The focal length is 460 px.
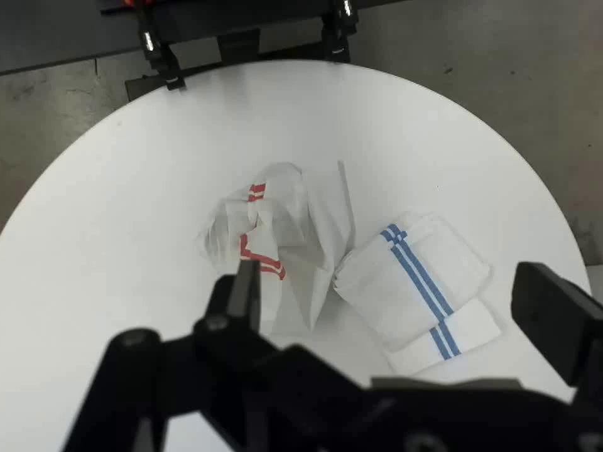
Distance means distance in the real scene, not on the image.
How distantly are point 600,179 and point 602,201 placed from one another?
0.242ft

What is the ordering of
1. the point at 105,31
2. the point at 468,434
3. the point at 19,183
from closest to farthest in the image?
1. the point at 468,434
2. the point at 105,31
3. the point at 19,183

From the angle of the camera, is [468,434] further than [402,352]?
No

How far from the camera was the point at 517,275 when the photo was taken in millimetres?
161

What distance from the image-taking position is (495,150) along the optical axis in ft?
2.149

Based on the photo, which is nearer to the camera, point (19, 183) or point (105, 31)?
point (105, 31)

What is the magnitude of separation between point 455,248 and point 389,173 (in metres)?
0.144

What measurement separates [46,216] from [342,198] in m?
0.409

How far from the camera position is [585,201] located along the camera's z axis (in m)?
1.501

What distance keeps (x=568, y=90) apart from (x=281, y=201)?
4.258 ft

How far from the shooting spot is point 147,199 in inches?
24.96

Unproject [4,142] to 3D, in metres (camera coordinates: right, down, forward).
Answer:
(-0.882, -0.248, 1.362)

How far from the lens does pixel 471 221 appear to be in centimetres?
66.7

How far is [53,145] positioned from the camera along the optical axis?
1377mm

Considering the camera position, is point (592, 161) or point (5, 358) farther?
point (592, 161)

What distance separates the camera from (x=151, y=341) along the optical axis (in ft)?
0.348

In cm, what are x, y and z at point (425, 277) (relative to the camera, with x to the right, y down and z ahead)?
(17.6, 7.3, 65.8)

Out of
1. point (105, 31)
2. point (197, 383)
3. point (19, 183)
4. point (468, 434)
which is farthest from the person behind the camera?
point (19, 183)

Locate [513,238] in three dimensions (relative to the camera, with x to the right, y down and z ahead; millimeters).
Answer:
(309, 18, 675)

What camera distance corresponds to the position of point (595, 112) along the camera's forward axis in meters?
1.479

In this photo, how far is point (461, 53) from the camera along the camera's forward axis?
4.685ft

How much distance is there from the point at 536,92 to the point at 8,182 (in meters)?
1.643

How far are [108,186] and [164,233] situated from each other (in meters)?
0.098
